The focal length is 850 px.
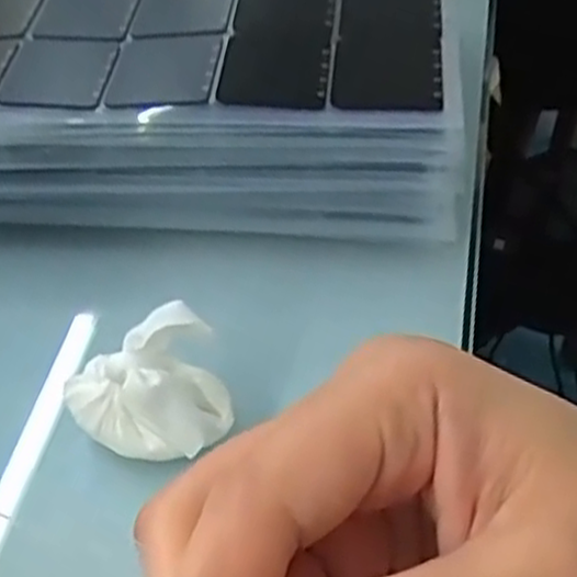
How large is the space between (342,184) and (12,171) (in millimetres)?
159

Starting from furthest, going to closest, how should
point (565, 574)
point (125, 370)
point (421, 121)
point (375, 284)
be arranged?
point (375, 284) > point (421, 121) > point (125, 370) > point (565, 574)

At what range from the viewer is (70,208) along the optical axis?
419mm

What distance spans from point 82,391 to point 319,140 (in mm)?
151

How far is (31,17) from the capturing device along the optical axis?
1.484 feet

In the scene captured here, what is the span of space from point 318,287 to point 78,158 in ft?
0.439

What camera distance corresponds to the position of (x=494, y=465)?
0.488ft

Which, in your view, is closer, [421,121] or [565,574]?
[565,574]

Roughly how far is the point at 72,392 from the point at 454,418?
0.217 m

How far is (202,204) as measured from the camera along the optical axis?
1.332 ft

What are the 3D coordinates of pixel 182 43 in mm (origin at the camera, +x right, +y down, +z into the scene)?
(-53, -123, 434)

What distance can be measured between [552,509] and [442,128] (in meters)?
0.262

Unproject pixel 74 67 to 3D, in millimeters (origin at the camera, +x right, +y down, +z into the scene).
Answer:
(-105, -108, 420)

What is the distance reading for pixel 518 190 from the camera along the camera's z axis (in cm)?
84.5

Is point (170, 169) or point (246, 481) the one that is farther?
point (170, 169)

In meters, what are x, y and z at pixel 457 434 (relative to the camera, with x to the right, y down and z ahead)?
(0.029, 0.025, 0.148)

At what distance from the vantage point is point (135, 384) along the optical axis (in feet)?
1.015

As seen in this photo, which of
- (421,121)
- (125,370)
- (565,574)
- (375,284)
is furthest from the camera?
(375,284)

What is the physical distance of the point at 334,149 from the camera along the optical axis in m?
0.382

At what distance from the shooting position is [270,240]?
1.366 ft

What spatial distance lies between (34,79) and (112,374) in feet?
0.566

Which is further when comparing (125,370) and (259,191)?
(259,191)

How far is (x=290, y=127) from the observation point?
0.381m
